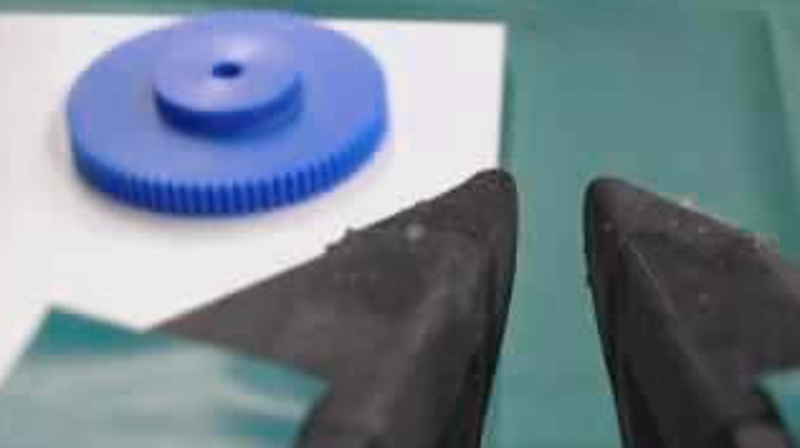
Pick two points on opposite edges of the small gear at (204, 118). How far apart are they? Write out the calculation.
Physical span ≈ 11.2 cm
Edge pixels: (70, 141), (385, 88)
Apparent span = √((385 - 70)² + (141 - 88)²) = 319 px
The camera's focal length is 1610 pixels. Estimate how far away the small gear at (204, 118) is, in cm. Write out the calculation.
Depth = focal length · physical span / apparent span = 1610 · 11.2 / 319 = 56.5 cm
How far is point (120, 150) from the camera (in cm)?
55.2
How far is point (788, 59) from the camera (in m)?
0.636
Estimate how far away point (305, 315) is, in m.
0.100
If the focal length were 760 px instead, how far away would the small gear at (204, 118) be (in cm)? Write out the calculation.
Depth = focal length · physical span / apparent span = 760 · 11.2 / 319 = 26.7 cm
